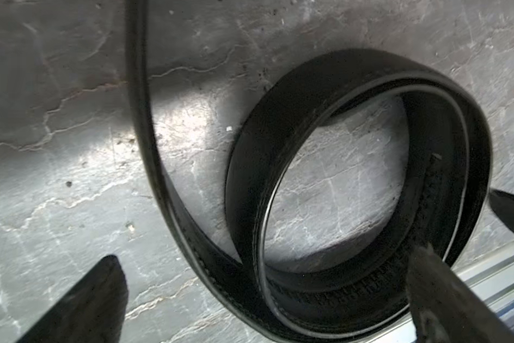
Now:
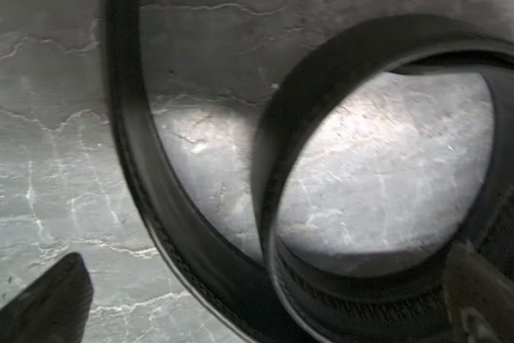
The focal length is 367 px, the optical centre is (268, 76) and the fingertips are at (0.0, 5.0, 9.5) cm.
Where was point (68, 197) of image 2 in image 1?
[45, 288]
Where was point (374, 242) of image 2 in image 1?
[332, 235]
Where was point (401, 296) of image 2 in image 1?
[365, 273]
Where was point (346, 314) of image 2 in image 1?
[326, 304]
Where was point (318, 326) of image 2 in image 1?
[306, 323]
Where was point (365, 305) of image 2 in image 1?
[339, 290]
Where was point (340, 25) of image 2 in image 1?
[276, 64]
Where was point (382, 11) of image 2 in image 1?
[308, 44]
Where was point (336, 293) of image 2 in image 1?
[313, 289]
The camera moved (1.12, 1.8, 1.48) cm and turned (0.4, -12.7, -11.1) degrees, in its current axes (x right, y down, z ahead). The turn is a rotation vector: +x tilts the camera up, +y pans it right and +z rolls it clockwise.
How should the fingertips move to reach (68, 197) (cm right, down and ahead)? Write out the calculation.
Same point in image 1: (45, 288)
Lens distortion: small
With the camera's turn undone = (45, 288) rotated by (-0.4, 12.7, 11.1) degrees = (112, 234)
Parallax in x = 112 − 68 = 44 px
Pixels from centre = 112 − 268 = -156 px
Depth = (focal length × move right − pixels from centre × move ahead) / parallax = (367 × 1.12 − (-156) × 1.48) / 44 = (411.04 − (-230.88)) / 44 = 641.92 / 44 = 14.6 cm
Right of the camera ≈ -8.0 cm
Down from the camera ≈ 4.5 cm
Offset = (right, down, depth) − fingertips = (-8.0, 4.5, 14.6) − (0.0, 5.0, 9.5) = (-8.0, -0.5, 5.1) cm
Between the fingers? no
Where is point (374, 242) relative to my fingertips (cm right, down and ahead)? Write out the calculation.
Same point in image 1: (332, 235)
Lens distortion: small
With the camera's turn undone = (332, 235) rotated by (-0.4, 12.7, 11.1) degrees = (385, 265)
Parallax in y = 265 − 242 = 23 px
Pixels from centre = 265 − 76 = 189 px
Depth = (focal length × move down − pixels from centre × move ahead) / parallax = (367 × 1.8 − 189 × 1.48) / 23 = (660.6 − 279.72) / 23 = 380.88 / 23 = 16.6 cm
Right of the camera ≈ 4.8 cm
Down from the camera ≈ 7.1 cm
Offset = (right, down, depth) − fingertips = (4.8, 7.1, 16.6) − (0.0, 5.0, 9.5) = (4.8, 2.1, 7.1) cm
Between the fingers? no
